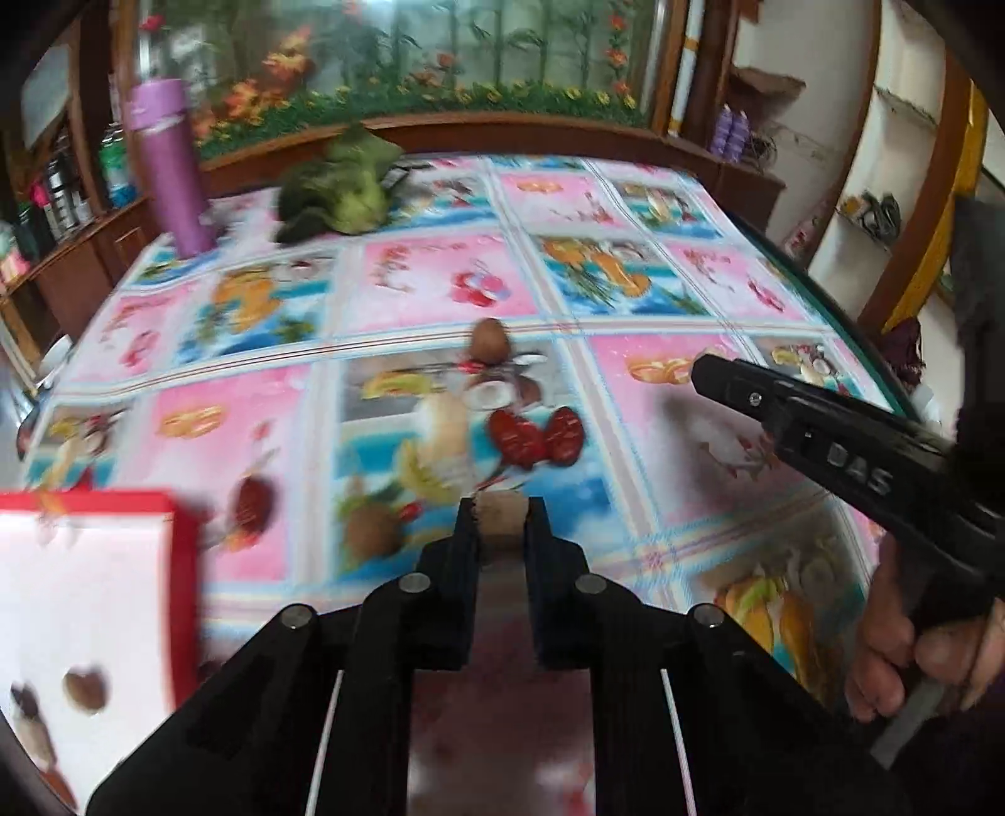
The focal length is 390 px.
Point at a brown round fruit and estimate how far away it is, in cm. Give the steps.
Location: (490, 341)
Opposite edges: (489, 318), (489, 365)
Size in pixels = 365 − 318 = 47 px
Actual size ≈ 2.6 cm
Distance = focal length × actual size / size in pixels = 390 × 2.6 / 47 = 21.6 cm
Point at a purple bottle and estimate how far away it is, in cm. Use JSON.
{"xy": [723, 123], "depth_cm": 88.5}
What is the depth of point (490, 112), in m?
0.921
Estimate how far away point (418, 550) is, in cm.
14.9
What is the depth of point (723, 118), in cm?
87.5
